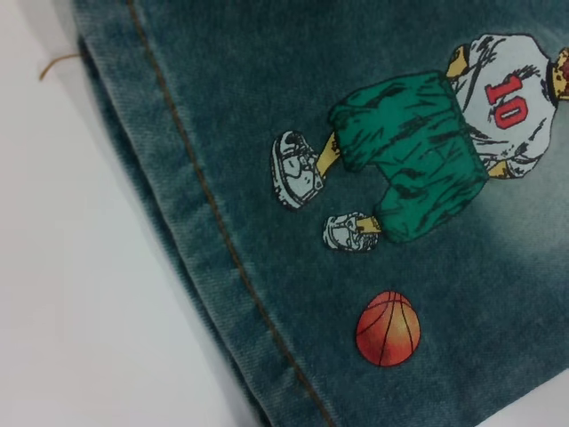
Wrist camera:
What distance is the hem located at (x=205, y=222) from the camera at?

168 mm

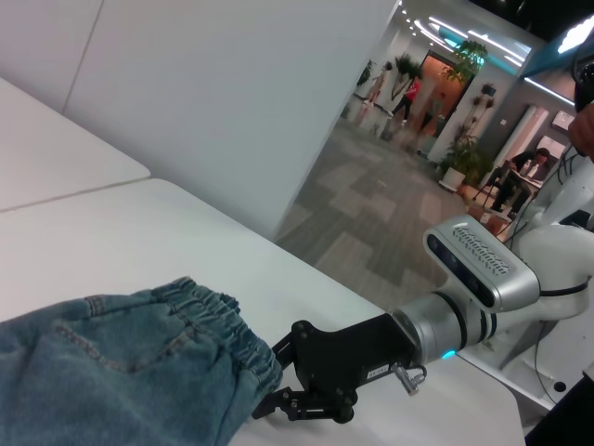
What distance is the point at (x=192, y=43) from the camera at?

819 mm

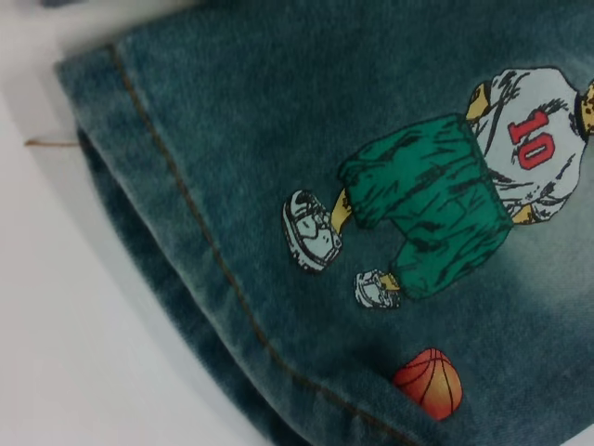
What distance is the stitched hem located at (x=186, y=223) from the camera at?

164 mm

